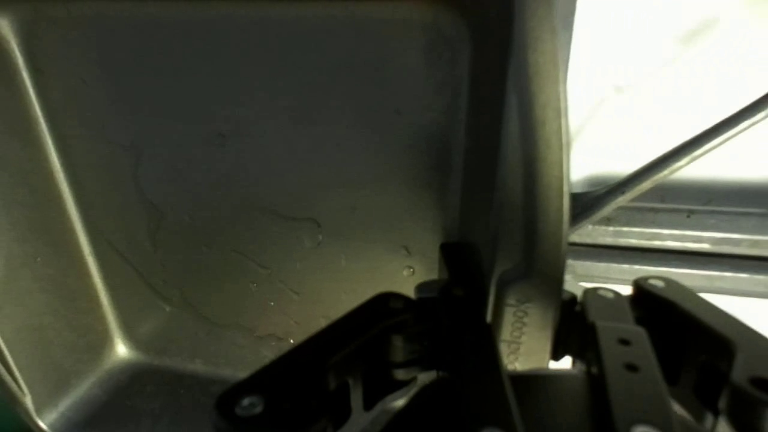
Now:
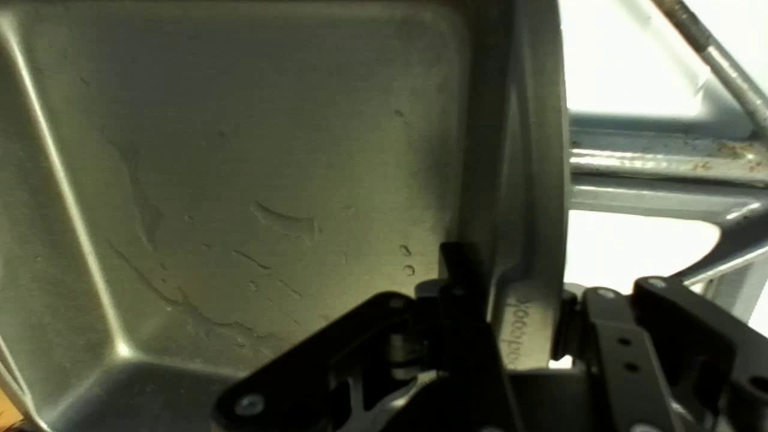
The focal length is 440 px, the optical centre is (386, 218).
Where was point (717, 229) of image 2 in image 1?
out of view
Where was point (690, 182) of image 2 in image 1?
out of view
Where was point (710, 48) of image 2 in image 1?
out of view
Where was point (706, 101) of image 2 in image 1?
out of view
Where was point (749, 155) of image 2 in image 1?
out of view
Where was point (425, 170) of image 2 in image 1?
moved
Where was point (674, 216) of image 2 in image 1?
out of view
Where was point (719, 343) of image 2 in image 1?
on the gripper
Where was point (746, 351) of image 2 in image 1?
on the gripper
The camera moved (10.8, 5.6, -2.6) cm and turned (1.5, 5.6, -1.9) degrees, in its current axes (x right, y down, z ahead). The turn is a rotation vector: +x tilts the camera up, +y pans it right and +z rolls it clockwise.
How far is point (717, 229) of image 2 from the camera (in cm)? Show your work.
Same point in image 1: out of view, so can't triangulate
Depth ≈ 20.9 cm
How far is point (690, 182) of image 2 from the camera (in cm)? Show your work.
Same point in image 1: out of view, so can't triangulate
Depth ≈ 20.2 cm
